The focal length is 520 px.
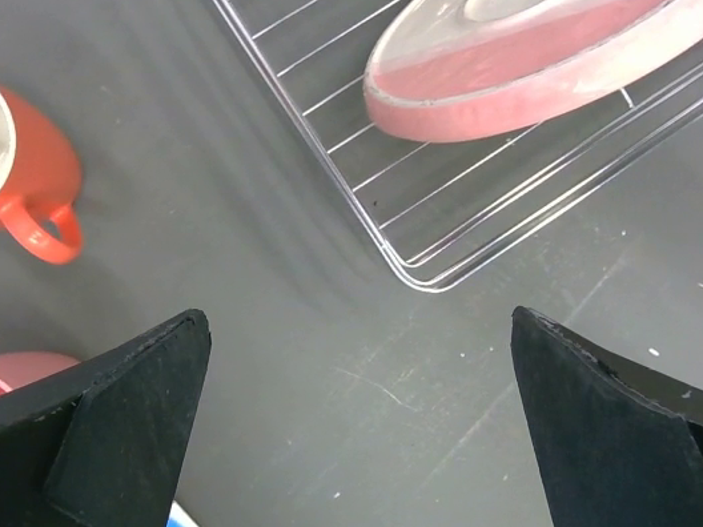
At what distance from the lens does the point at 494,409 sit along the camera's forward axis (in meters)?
0.370

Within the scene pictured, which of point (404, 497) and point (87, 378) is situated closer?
point (87, 378)

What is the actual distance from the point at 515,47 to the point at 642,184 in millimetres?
212

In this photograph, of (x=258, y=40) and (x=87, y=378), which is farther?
(x=258, y=40)

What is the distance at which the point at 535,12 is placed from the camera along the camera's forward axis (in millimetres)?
237

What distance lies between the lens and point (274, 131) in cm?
35.9

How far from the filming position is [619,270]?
0.378m

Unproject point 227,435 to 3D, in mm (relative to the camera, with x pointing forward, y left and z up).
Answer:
(356, 85, -117)

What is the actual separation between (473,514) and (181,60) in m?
0.377

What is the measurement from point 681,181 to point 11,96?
1.436ft

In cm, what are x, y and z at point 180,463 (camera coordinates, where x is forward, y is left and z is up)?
(12.8, 4.2, -4.9)

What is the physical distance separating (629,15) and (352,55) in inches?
8.09

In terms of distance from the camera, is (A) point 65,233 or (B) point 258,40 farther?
(B) point 258,40

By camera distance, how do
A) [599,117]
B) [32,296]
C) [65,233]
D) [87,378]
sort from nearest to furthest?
[87,378]
[65,233]
[32,296]
[599,117]

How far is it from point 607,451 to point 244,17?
357mm

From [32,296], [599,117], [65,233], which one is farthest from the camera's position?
[599,117]

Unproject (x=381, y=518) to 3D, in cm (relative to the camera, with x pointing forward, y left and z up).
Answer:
(36.3, -2.1, -17.7)

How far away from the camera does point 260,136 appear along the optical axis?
0.358m

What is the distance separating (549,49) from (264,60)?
21.0 centimetres

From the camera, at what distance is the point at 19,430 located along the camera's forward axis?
7.0cm

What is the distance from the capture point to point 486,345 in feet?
1.214

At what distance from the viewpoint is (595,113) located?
0.377m

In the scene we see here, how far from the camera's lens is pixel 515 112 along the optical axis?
207mm
